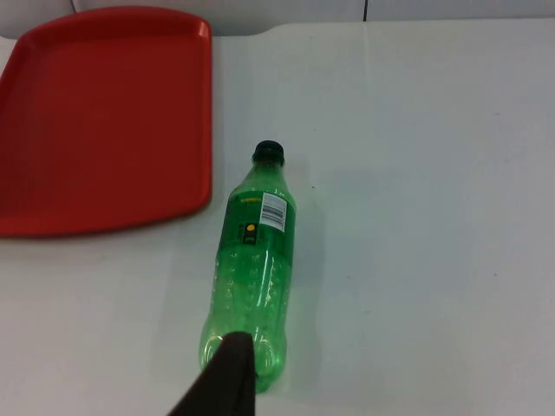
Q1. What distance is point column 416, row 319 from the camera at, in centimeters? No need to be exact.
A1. 43

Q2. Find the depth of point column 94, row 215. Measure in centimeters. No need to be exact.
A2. 51

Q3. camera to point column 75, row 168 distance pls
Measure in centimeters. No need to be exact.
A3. 56

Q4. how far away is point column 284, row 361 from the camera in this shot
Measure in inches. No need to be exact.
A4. 15

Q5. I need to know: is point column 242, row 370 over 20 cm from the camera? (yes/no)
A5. no

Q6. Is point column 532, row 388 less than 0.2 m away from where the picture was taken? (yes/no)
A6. no

